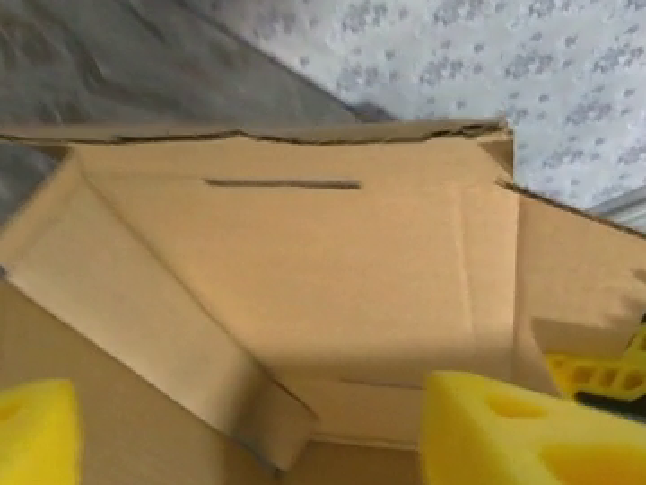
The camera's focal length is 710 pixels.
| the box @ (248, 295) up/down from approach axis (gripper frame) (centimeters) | down by 14 |
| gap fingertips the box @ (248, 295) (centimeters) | 26 |
